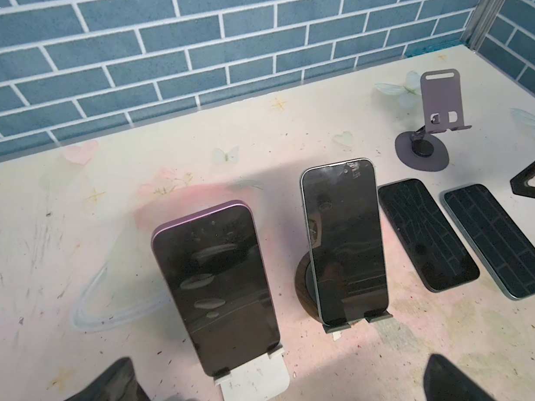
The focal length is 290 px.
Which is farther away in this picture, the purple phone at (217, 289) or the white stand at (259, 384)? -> I think the white stand.
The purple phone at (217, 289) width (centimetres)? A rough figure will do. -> 7 centimetres
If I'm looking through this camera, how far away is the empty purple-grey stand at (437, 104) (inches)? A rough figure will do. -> 16 inches from the camera.
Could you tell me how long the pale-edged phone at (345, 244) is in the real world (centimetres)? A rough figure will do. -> It comes to about 15 centimetres.
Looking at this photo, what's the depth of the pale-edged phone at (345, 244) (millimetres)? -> The camera is 274 millimetres from the pale-edged phone at (345, 244).
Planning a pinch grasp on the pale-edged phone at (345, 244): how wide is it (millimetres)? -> Roughly 70 millimetres.
